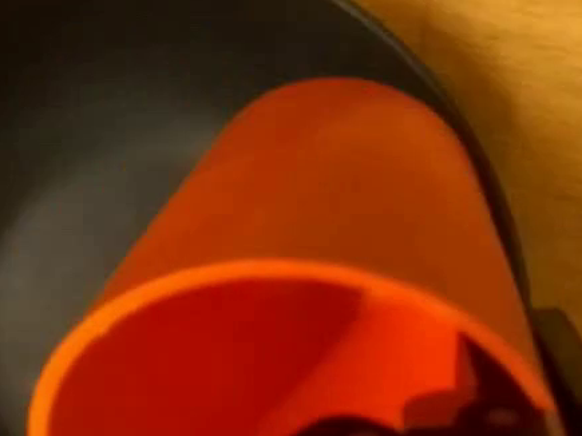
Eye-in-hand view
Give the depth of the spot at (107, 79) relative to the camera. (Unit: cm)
24.8 centimetres.

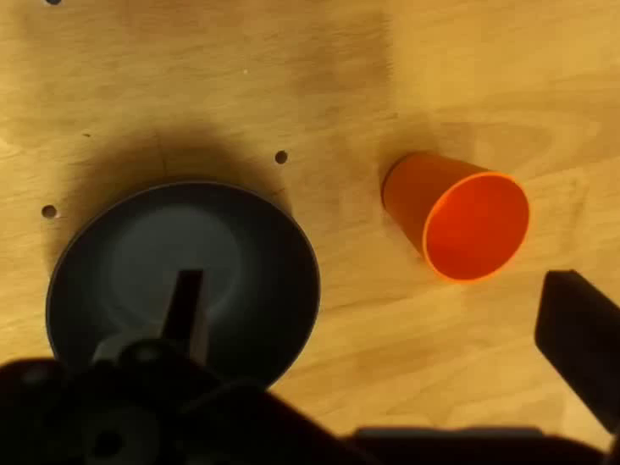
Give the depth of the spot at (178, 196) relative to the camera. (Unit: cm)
40.5 centimetres.

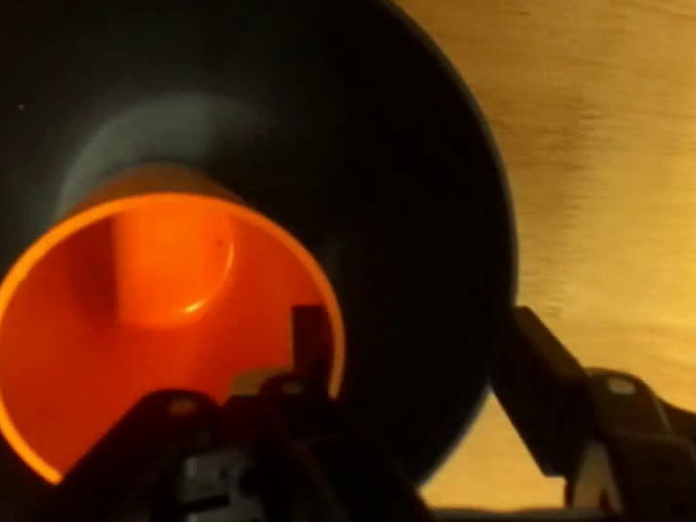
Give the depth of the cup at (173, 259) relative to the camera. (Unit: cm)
23.1 centimetres.

